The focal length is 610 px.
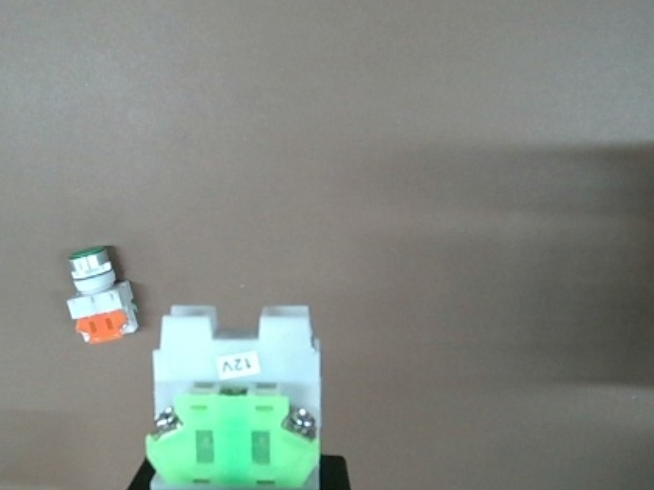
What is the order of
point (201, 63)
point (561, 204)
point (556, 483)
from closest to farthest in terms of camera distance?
1. point (201, 63)
2. point (561, 204)
3. point (556, 483)

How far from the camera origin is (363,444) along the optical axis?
455 mm

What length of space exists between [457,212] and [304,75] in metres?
0.138

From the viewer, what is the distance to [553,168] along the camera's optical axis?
1.381ft

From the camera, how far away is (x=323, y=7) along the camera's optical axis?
0.395m

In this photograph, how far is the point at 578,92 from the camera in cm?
41.2

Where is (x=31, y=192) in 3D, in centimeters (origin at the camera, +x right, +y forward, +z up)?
(-20.6, 40.8, 3.7)

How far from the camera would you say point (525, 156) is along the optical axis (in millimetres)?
419

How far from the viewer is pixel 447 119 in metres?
0.411

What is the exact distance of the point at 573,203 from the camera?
1.398 feet

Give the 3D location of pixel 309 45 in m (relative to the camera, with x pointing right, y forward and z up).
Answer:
(-0.012, 0.399, 0.129)

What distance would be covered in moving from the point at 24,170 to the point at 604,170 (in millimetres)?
396

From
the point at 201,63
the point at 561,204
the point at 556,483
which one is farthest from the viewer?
the point at 556,483

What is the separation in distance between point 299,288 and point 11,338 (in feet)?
0.715

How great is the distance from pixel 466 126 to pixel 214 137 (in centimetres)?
16.8

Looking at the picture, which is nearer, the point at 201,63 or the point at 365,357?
the point at 201,63

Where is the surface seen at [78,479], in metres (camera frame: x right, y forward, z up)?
(-0.196, 0.452, -0.186)

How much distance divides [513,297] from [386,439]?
0.141 metres

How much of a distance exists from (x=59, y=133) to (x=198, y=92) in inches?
3.90

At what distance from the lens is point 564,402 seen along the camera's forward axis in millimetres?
454

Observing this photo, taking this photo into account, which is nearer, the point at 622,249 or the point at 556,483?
the point at 622,249

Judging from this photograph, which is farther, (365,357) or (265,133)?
(365,357)

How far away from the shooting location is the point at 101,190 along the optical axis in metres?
0.410
